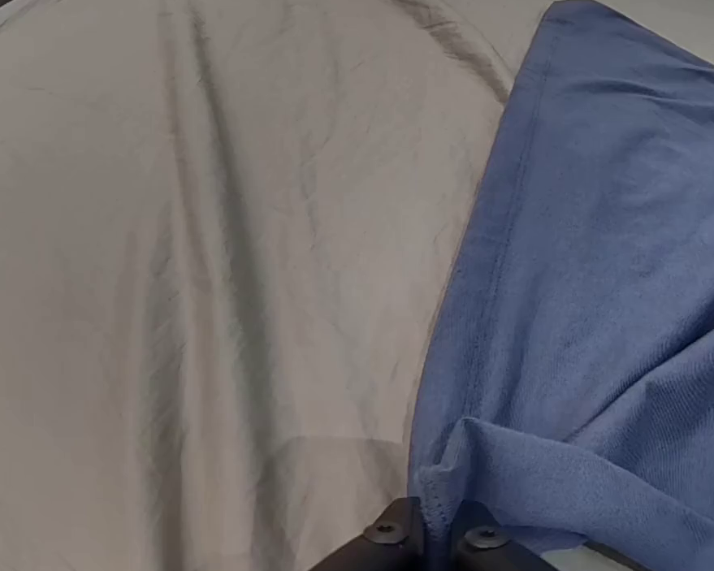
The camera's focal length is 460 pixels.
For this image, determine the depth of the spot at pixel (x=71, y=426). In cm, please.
About 15.5 cm from the camera.
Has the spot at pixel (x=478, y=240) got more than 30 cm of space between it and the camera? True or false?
False.
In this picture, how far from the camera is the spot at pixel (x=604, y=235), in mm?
It's 202 mm away.
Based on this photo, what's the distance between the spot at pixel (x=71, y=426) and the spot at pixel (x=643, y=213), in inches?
They're about 11.2 in apart.
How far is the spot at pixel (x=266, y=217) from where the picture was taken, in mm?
The depth is 212 mm.
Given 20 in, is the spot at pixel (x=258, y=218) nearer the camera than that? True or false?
True.
